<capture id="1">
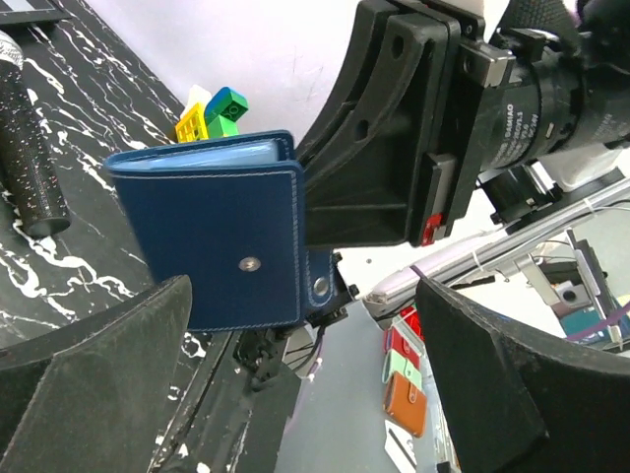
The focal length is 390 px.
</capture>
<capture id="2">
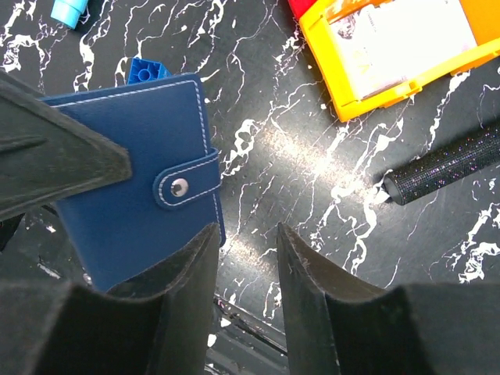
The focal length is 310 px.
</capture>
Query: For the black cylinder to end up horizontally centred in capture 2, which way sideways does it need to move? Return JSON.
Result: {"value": "left"}
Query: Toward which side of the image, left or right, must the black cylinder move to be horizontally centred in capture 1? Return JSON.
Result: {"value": "right"}
